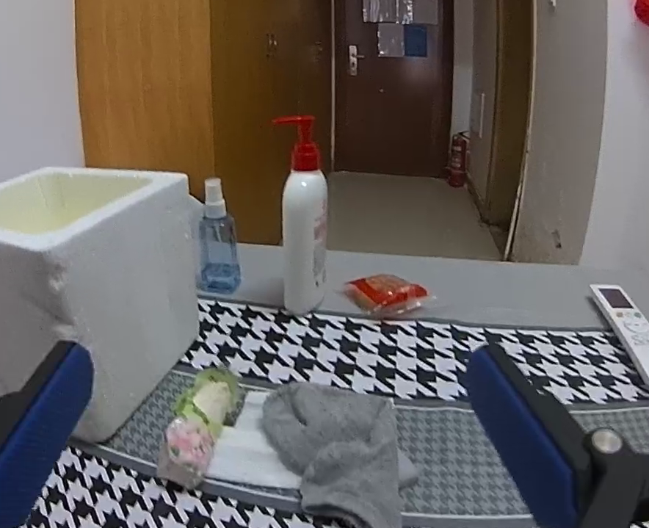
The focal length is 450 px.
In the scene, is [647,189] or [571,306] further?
[647,189]

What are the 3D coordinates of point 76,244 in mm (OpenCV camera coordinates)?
(-145, -9, 236)

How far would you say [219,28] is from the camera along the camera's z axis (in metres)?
1.36

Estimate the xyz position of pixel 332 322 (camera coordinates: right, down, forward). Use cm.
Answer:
(0.8, 6.0, 45.7)

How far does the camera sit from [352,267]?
572 millimetres

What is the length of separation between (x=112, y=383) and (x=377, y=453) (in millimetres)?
186

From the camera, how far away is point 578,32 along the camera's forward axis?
1.21 m

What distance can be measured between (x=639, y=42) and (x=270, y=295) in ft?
4.29

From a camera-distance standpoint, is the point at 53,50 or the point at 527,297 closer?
the point at 527,297

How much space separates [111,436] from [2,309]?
124 mm

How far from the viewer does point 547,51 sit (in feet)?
5.16

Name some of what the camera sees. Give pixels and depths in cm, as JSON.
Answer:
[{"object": "white pump bottle", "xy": [304, 222], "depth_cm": 42.7}, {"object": "blue spray bottle", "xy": [217, 241], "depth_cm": 48.9}, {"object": "grey sock", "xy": [341, 443], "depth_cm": 26.9}, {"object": "white folded cloth", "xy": [252, 454], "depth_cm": 28.5}, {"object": "white foam box", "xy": [73, 282], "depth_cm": 23.7}, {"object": "white remote", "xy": [638, 333], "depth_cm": 38.2}]

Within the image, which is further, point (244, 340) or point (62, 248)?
point (244, 340)

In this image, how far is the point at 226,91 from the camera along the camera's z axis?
1.52m

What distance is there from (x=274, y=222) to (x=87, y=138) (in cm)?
108.6

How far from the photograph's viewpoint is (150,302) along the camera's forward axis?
328mm

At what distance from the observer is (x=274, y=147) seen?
2.19 meters

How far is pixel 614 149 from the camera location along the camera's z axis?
113.6 cm
